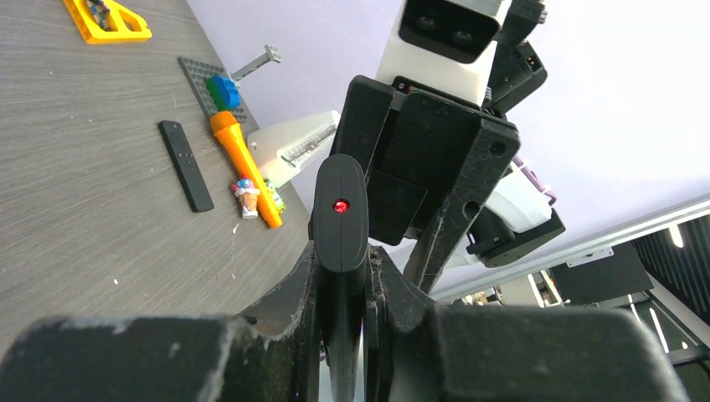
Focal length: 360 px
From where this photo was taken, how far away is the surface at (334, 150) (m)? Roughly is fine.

0.19 meters

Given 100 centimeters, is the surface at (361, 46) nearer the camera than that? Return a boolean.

true

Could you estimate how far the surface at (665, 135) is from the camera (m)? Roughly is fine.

0.75 meters

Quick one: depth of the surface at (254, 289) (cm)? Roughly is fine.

59 centimeters

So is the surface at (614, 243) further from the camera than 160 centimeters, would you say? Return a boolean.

false

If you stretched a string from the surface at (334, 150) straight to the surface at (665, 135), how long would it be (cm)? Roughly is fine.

87 centimeters

